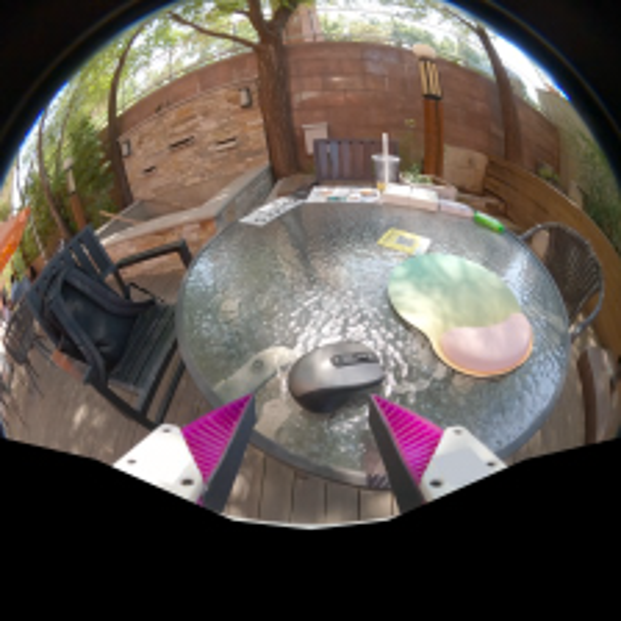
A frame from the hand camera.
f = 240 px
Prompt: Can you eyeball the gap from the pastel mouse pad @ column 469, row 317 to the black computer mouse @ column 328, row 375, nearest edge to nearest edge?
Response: 0.071 metres

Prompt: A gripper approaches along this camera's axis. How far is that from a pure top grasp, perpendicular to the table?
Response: 46°

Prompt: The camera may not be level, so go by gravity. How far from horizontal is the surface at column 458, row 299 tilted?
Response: 1°

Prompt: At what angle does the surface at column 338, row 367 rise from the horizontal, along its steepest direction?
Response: 12°

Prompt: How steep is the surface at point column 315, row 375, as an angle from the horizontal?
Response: 14°

